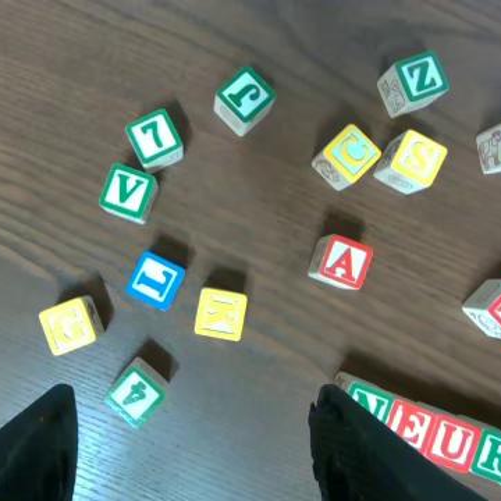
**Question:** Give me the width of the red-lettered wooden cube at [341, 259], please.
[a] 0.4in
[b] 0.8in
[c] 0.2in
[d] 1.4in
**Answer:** d

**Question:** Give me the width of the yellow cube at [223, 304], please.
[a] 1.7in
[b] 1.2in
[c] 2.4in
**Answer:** b

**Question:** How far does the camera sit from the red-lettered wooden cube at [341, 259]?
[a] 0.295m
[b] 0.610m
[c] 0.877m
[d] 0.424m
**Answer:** a

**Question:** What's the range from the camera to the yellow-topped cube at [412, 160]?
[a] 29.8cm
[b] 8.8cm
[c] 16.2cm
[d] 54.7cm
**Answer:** a

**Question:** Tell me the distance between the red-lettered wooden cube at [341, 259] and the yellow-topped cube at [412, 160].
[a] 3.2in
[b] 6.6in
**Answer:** a

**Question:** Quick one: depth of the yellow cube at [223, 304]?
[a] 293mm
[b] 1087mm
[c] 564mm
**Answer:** a

